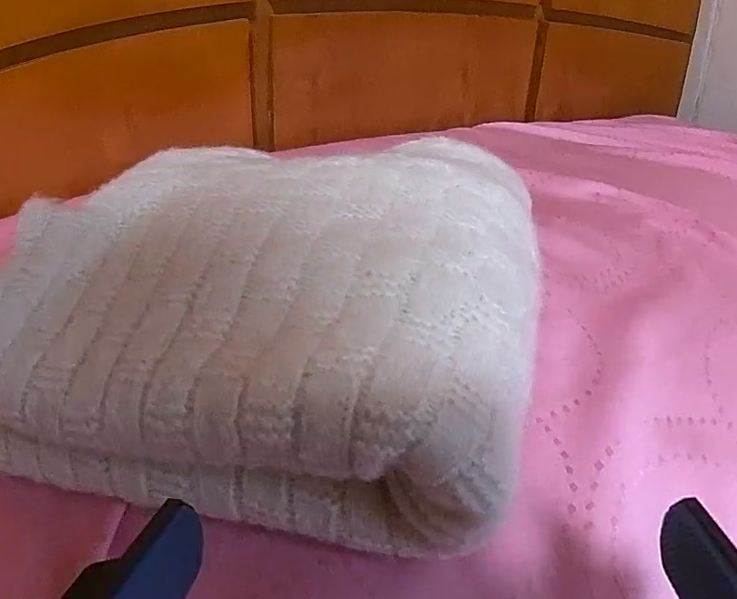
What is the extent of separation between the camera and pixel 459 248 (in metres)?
0.20

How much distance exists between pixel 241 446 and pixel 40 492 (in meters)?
0.11

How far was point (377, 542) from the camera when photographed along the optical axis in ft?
0.55

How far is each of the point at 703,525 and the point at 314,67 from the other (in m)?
0.62

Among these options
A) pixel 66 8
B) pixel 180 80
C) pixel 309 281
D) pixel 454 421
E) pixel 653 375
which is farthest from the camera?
pixel 180 80

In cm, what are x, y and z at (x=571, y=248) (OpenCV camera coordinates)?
(13.4, -3.5, 35.6)

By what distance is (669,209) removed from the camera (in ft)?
1.40

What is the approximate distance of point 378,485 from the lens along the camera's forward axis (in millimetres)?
169

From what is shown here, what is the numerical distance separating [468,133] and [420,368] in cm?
56.7

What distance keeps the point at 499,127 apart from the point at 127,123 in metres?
0.45

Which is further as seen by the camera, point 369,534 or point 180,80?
point 180,80

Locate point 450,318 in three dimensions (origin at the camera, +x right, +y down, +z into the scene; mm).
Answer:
(25, 6, 172)

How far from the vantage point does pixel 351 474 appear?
149 mm

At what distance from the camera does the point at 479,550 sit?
0.583 ft

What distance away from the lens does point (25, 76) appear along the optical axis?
0.47m

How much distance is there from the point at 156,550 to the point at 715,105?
3.685 ft

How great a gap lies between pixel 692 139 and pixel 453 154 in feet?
1.80

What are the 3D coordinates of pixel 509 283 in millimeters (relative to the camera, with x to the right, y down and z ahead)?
(51, -6, 200)

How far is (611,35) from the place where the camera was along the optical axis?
76.6cm

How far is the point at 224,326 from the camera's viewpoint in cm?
17.5

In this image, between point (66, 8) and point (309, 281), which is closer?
point (309, 281)

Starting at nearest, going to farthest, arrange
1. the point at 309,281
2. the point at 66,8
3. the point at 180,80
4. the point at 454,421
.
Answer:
the point at 454,421 → the point at 309,281 → the point at 66,8 → the point at 180,80
